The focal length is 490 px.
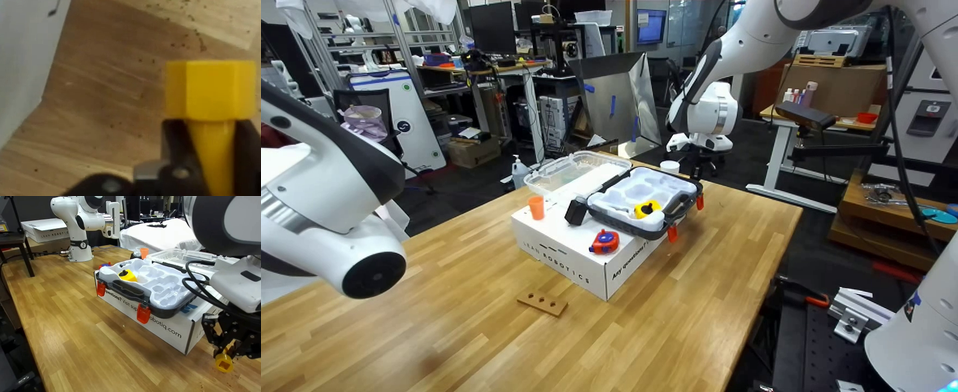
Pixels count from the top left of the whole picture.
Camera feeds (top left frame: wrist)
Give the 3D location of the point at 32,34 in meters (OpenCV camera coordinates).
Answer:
(-0.029, -0.019, 0.145)

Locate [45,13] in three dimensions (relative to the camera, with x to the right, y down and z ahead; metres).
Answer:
(-0.027, -0.027, 0.153)

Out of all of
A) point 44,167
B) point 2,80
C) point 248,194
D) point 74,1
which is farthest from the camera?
point 44,167

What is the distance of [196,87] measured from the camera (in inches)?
6.40

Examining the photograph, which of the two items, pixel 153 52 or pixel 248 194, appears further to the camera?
pixel 153 52

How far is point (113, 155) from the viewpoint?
0.226 metres

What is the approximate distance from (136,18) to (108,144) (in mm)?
59

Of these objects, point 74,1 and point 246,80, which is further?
point 74,1

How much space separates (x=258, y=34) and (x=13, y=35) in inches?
4.81

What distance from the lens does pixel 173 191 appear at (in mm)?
119

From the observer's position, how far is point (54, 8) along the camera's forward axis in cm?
16.6

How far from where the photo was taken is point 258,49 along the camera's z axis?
0.211 m

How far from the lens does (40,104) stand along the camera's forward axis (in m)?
0.221

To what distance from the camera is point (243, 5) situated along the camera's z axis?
207 mm

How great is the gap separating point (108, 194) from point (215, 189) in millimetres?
55

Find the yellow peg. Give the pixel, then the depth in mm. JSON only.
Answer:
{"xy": [210, 89], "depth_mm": 162}

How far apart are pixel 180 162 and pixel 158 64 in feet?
0.287

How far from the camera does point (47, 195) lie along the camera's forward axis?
23.3cm
